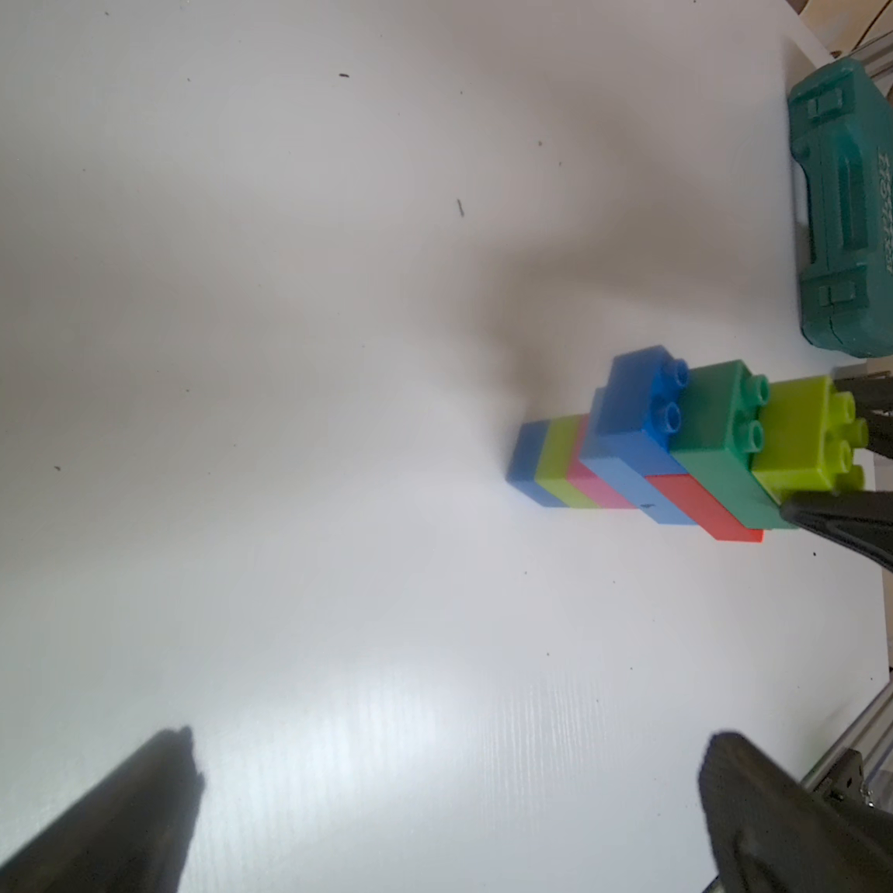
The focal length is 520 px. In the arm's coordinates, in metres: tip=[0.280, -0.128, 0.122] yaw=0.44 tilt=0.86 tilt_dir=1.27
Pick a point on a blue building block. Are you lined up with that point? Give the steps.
Blue building block: at (634, 459)
Spot straight below the gripper: (254, 649)
Error right in the image ≈ 0.120 m
Error up in the image ≈ 0.064 m
Image right, in the arm's axes = (cos(yaw), sin(yaw)) = (cos(0.44), sin(0.44)) = (0.905, 0.426)
Image up, in the arm's axes = (-sin(yaw), cos(yaw)) = (-0.426, 0.905)
Move = error right * image right + error up * image up = 0.120 * (0.905, 0.426) + 0.064 * (-0.426, 0.905) = (0.081, 0.109) m
Target = tip + move = (0.280, -0.128) + (0.081, 0.109) = (0.361, -0.019) m
Distance to move = sqrt(0.081^2 + 0.109^2) = 0.136 m
Lined up (within 0.02 m)? 0.136 >= 0.02, so no
